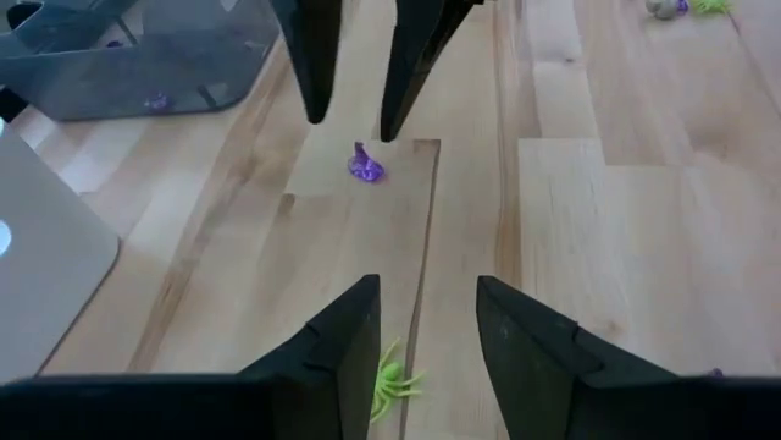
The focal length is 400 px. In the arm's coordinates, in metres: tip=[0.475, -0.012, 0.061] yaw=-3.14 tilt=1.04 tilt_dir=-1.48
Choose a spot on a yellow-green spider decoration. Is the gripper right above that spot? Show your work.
Yellow-green spider decoration: at (392, 386)
Spot straight below the gripper: (441, 369)
Offset right in the image ≈ -0.020 m
Offset up in the image ≈ -0.006 m
Image right, in the arm's axes = (cos(yaw), sin(yaw)) = (cos(-3.14), sin(-3.14)) = (-1.000, -0.002)
Image up, in the arm's axes = (-sin(yaw), cos(yaw)) = (0.002, -1.000)
Move = offset right × image right + offset up × image up = -0.020 × (-1.000, -0.002) + (-0.006) × (0.002, -1.000) = (0.020, 0.006) m
Target = tip + move = (0.475, -0.012) + (0.020, 0.006) = (0.495, -0.006) m
Distance to move = √(0.020² + 0.006²) = 0.021 m
Lined up (within 0.02 m)? 0.021 ≥ 0.02, so no
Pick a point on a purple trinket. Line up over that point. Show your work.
Purple trinket: at (367, 170)
Spot straight below the gripper: (441, 369)
Offset right in the image ≈ -0.034 m
Offset up in the image ≈ 0.111 m
Image right, in the arm's axes = (cos(yaw), sin(yaw)) = (cos(-3.14), sin(-3.14)) = (-1.000, -0.002)
Image up, in the arm's axes = (-sin(yaw), cos(yaw)) = (0.002, -1.000)
Move = offset right × image right + offset up × image up = -0.034 × (-1.000, -0.002) + 0.111 × (0.002, -1.000) = (0.034, -0.111) m
Target = tip + move = (0.475, -0.012) + (0.034, -0.111) = (0.509, -0.123) m
Distance to move = √(0.034² + (-0.111)²) = 0.116 m
Already lined up (within 0.02 m)? 0.116 ≥ 0.02, so no
